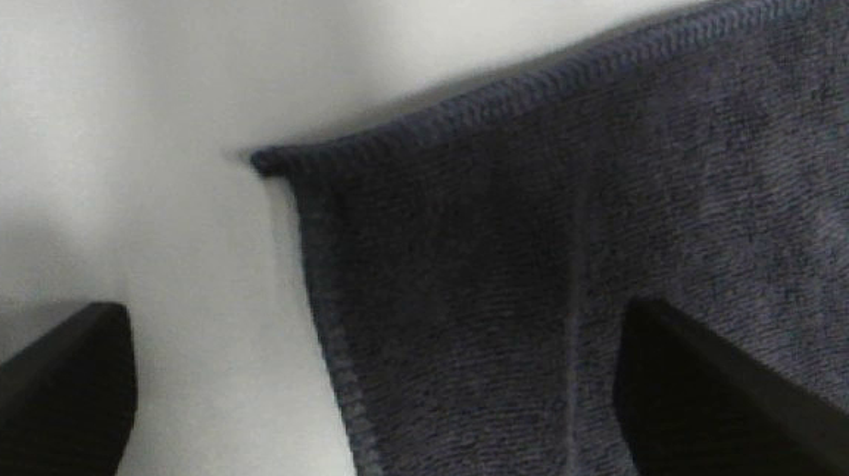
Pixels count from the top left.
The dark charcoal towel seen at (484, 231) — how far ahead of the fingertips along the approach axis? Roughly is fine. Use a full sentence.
Along the gripper's pointing direction, the dark charcoal towel seen at (484, 231) lies ahead of the fingertips by 2 centimeters.
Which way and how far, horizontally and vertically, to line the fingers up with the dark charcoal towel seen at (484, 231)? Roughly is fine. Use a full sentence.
To line the gripper up with the dark charcoal towel seen at (484, 231), it should move 2 centimeters to the right and 1 centimeter up.
